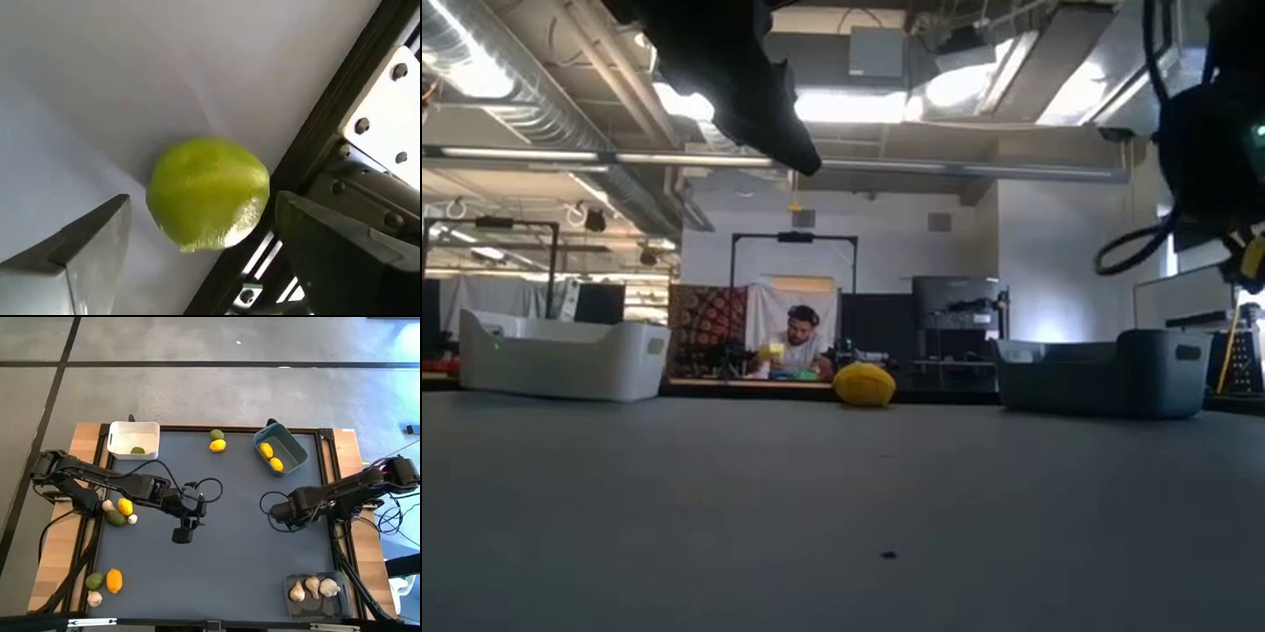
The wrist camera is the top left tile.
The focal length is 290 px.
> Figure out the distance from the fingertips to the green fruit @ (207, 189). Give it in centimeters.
0.7 cm
